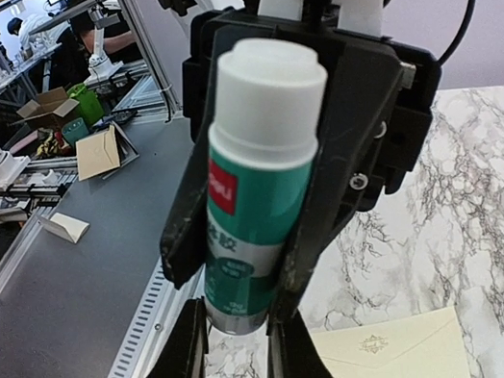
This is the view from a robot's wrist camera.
the glue tube measured width - 1.7 cm
the glue tube or the envelope at pixel <422, 344> farther away - the envelope
straight-line distance the glue tube at pixel <271, 84> to the envelope at pixel <422, 344> - 41.1 cm
